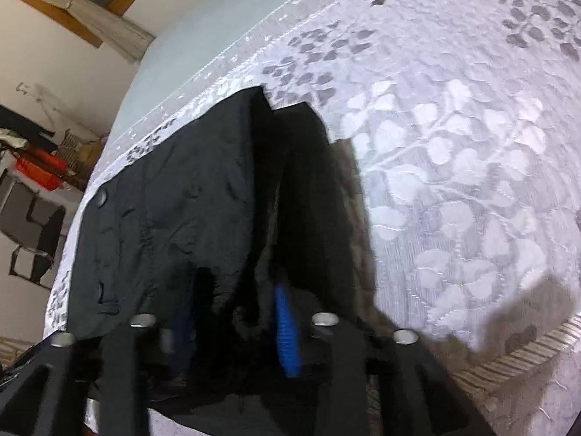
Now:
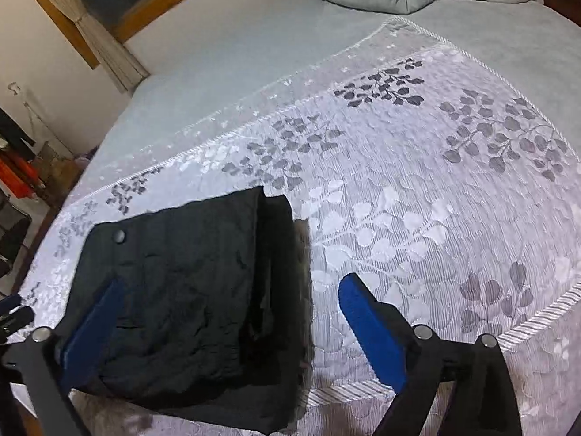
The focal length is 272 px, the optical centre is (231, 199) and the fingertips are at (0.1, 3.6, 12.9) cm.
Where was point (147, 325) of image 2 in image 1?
[124, 307]
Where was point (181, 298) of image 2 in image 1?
[161, 261]
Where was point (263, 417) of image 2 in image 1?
out of view
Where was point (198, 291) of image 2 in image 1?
[180, 247]
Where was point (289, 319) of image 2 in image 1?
[332, 282]
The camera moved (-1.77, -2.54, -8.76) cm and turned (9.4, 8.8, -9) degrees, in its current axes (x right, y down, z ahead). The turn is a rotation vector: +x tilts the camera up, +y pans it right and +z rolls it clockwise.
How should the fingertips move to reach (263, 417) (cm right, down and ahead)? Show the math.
Match in image 1: out of view, so can't triangulate
Depth by eye ≈ 16.3 cm
Right of the camera ≈ 2.6 cm
Down from the camera ≈ 17.2 cm
From the fingertips = (right, down, depth) − fingertips = (2.6, 17.2, 16.3) − (0.1, 3.6, 12.9) = (2.5, 13.6, 3.4) cm
Would closing now pinch that exact spot? no
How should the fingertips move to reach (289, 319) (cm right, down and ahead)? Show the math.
Match in image 1: (332, 282)
Lens distortion: too large to triangulate
Depth by eye ≈ 22.2 cm
Right of the camera ≈ 5.2 cm
Down from the camera ≈ 10.7 cm
From the fingertips = (right, down, depth) − fingertips = (5.2, 10.7, 22.2) − (0.1, 3.6, 12.9) = (5.1, 7.1, 9.3) cm
Would closing now pinch that exact spot? no
